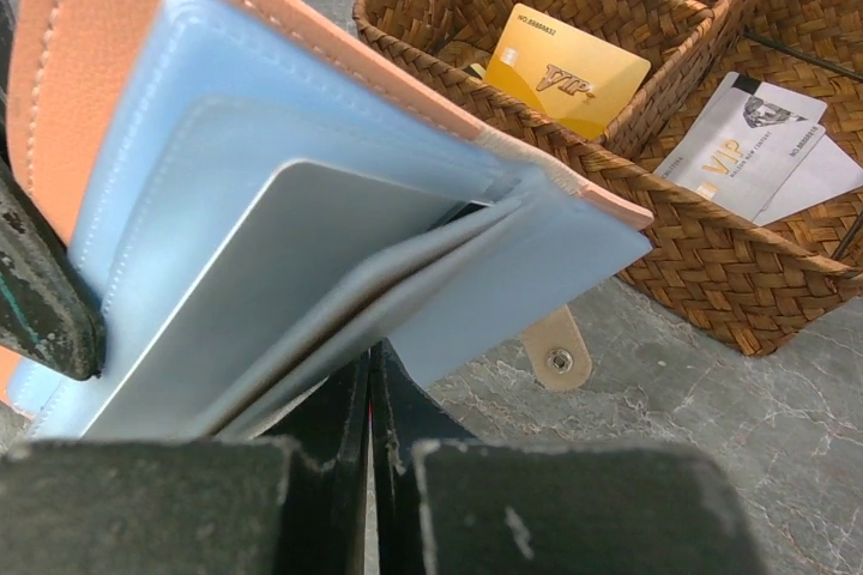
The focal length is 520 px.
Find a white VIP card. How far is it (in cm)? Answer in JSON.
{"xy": [749, 140], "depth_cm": 28.3}
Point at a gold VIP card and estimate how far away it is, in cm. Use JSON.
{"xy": [555, 66], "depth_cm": 29.5}
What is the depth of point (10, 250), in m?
0.079
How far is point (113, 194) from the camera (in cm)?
7.0
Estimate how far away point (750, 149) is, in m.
0.281
